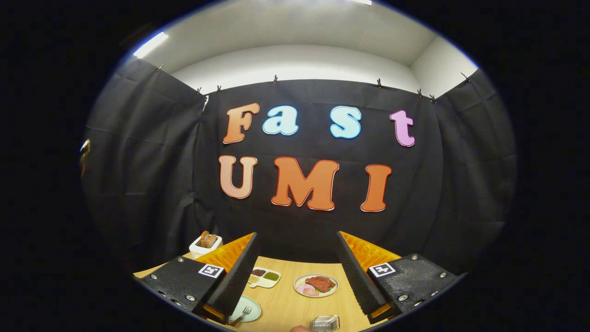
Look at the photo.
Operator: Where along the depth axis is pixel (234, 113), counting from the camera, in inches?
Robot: 37.1
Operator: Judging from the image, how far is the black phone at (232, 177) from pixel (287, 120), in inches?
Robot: not visible
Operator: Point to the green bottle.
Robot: not in this picture
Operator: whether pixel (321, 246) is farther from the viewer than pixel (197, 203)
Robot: no
